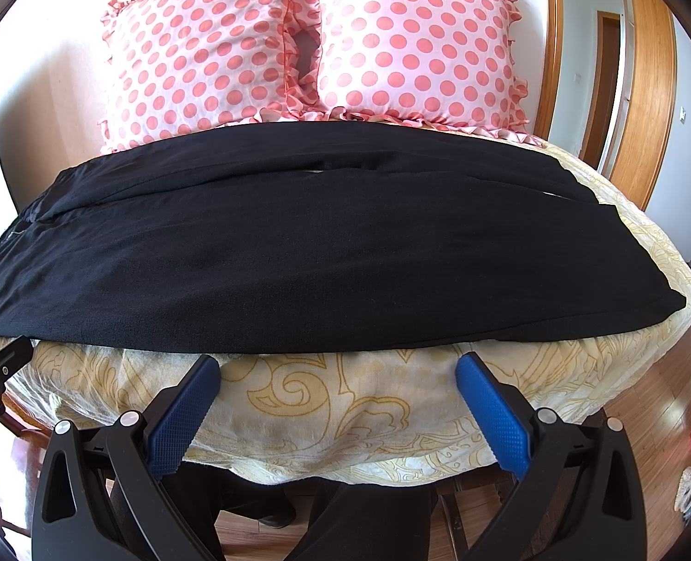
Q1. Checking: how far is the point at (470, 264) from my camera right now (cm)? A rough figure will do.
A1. 15 centimeters

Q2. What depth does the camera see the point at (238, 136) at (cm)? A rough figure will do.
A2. 30 centimeters

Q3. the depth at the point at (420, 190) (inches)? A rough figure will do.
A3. 8 inches

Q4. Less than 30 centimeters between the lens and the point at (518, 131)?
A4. Nope

